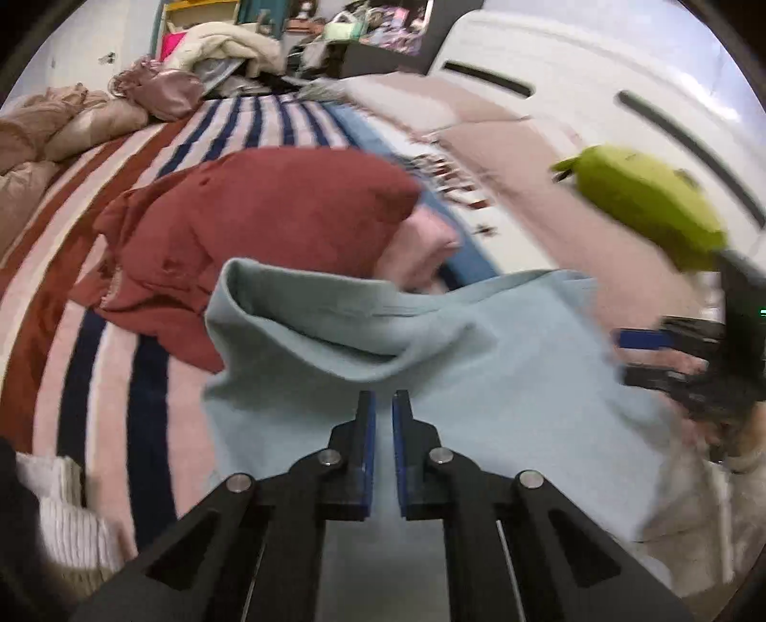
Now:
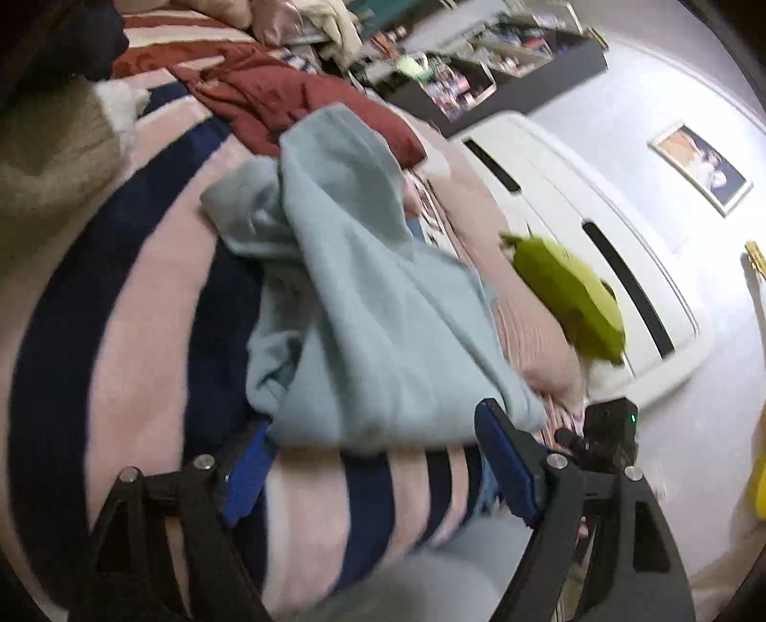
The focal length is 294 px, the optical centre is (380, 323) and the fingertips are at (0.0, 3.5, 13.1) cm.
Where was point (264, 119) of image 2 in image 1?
[185, 303]
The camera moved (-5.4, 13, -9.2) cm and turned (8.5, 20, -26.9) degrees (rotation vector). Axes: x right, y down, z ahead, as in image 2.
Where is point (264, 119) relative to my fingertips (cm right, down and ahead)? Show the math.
In image 1: (185, 303)
Lens distortion: large, but it has little effect on this depth
Without the rotation = (185, 303) rotated by (-8.5, -20, 26.9) degrees = (32, 202)
Parallax in x = 32 - 264 = -232 px
Pixels from centre = 32 - 380 = -348 px
Depth = (focal length * move right - pixels from centre * move ahead) / parallax = (294 * (-5.4) - (-348) * (-9.2)) / (-232) = (-1587.6 - 3201.6) / (-232) = -4789.2 / (-232) = 20.6 cm
Right of the camera ≈ -10.6 cm
Down from the camera ≈ -18.7 cm
Offset = (right, down, depth) - fingertips = (-10.6, -18.7, 20.6) - (0.0, 3.5, 13.1) = (-10.6, -22.2, 7.5) cm
Would the fingertips close on that exact spot? no
